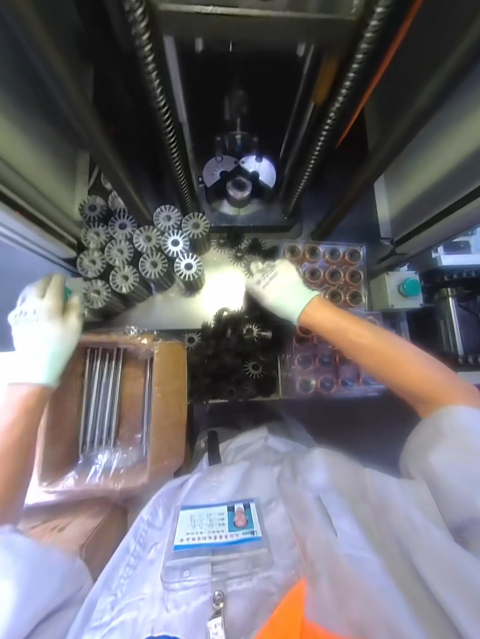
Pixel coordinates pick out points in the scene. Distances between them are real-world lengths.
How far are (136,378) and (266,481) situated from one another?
0.411 m

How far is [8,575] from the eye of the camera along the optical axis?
0.199m

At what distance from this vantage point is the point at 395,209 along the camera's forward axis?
54.1cm

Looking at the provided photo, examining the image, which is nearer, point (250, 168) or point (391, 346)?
point (391, 346)

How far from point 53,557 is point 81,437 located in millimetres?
352

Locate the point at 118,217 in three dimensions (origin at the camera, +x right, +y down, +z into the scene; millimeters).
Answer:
(-237, -198, 451)

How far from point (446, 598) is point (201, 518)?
0.211m

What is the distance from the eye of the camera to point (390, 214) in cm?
55.7

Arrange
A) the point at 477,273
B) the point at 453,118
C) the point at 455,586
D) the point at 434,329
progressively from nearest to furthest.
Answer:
the point at 455,586 → the point at 453,118 → the point at 477,273 → the point at 434,329

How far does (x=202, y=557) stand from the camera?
0.722 feet

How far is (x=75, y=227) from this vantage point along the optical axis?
43.5 centimetres

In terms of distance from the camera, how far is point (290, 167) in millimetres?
432

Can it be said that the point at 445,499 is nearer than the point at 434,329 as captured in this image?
Yes

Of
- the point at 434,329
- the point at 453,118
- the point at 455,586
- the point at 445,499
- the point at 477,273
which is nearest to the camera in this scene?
the point at 455,586

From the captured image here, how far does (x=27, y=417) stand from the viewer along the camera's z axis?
0.977 ft

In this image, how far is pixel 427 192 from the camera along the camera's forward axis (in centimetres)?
46.0

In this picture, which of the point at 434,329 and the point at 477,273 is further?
the point at 434,329

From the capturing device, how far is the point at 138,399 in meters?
0.582

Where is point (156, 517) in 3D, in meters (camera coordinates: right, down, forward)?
(-0.116, 0.278, 0.325)

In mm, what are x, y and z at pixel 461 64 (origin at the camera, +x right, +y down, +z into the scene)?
(210, -242, 220)

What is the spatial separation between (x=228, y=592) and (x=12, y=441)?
294mm

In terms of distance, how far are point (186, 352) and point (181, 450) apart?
0.212 m

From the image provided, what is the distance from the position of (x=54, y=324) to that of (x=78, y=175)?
39.5 centimetres
